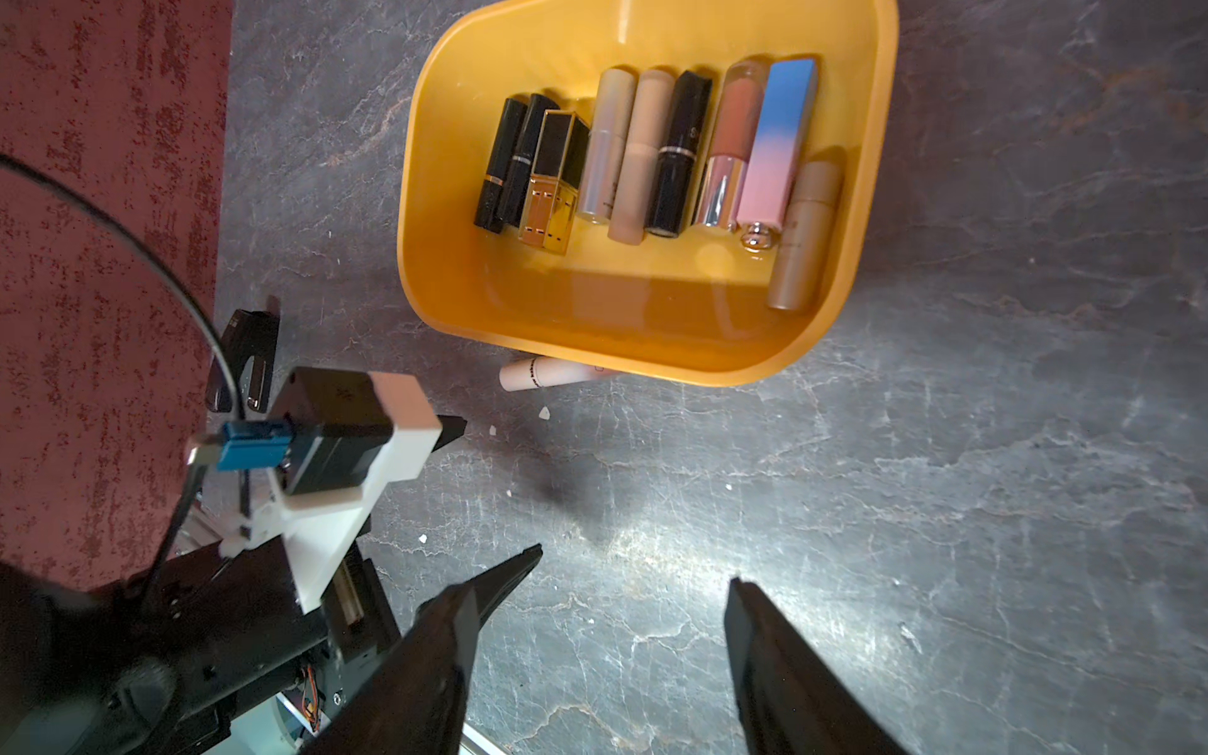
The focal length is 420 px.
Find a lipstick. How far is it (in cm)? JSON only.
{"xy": [786, 111], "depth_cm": 19.9}
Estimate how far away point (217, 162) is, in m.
0.559
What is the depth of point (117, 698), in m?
0.142
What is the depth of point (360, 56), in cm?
38.5
